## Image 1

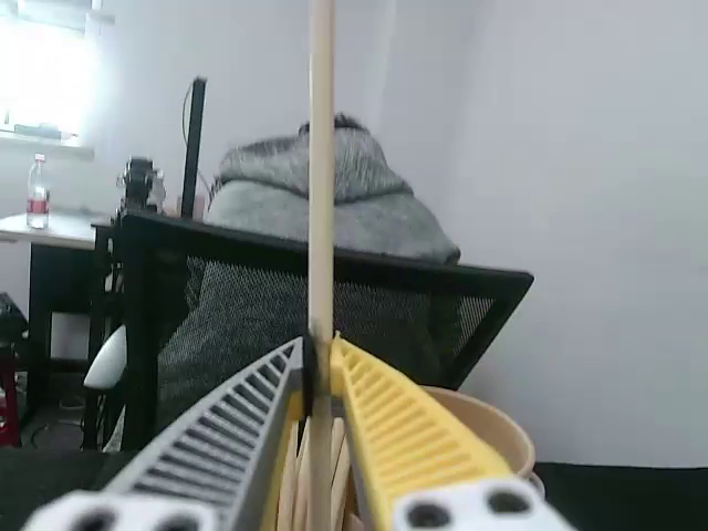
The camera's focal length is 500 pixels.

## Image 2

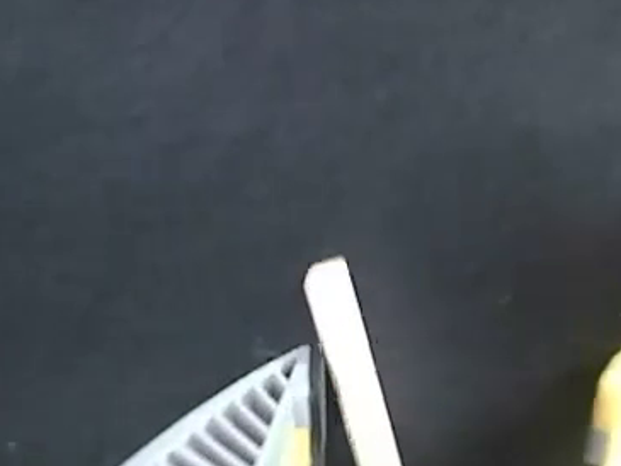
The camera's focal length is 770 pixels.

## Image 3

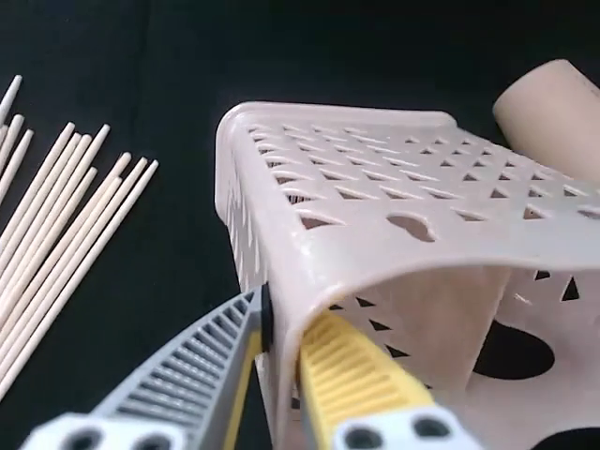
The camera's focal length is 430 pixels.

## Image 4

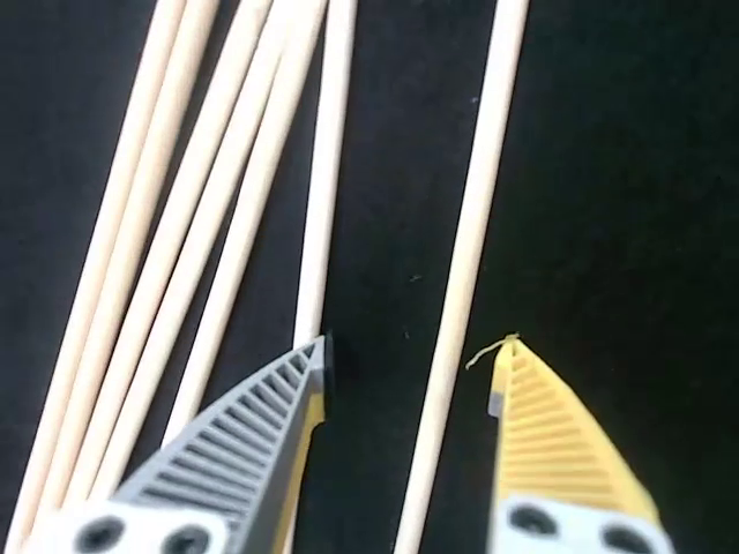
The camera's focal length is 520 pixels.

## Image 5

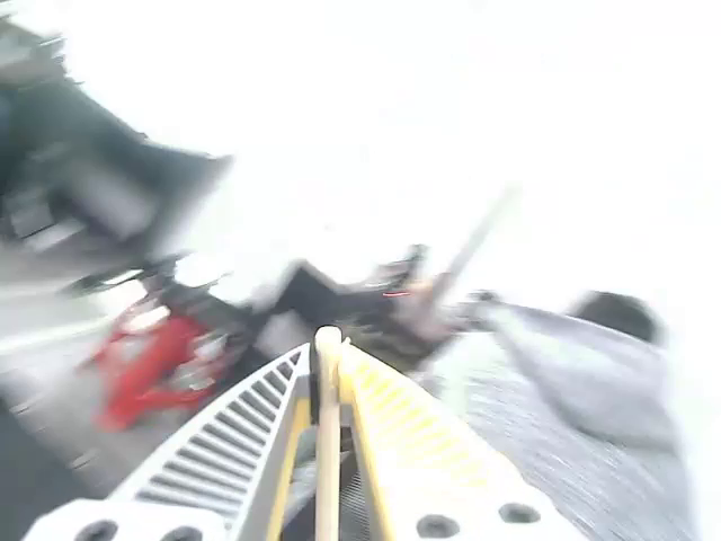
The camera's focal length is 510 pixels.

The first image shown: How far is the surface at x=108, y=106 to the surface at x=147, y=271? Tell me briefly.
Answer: They're about 1.82 m apart.
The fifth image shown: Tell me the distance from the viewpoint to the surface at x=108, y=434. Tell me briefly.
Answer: I'd estimate 1.49 m.
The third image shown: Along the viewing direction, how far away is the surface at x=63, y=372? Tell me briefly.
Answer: It's about 0.26 m away.
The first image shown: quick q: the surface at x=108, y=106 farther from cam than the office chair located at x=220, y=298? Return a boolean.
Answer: True
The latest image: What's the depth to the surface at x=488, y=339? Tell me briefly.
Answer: I'd say 0.85 m.
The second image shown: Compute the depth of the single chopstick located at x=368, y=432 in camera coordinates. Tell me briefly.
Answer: Depth: 0.13 m.
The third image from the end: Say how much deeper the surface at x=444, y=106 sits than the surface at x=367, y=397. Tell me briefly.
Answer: Something like 0.23 m.
